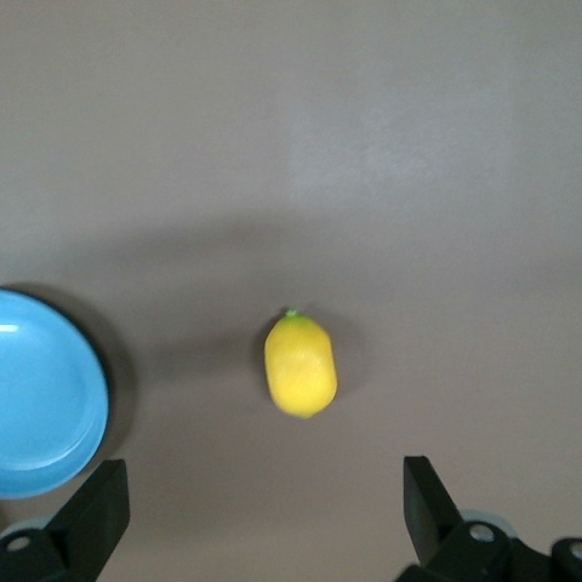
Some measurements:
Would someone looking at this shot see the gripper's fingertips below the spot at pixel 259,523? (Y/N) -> N
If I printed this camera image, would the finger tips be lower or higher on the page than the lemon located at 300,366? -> Lower
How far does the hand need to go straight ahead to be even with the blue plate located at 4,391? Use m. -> 0.270 metres
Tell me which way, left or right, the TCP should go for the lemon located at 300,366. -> Right
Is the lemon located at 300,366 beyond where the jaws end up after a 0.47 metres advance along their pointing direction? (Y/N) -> N
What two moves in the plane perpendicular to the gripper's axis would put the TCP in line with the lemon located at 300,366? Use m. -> Right: 0.015 metres / down: 0.025 metres
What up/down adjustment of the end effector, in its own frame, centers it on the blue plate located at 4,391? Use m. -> Down: 0.064 metres
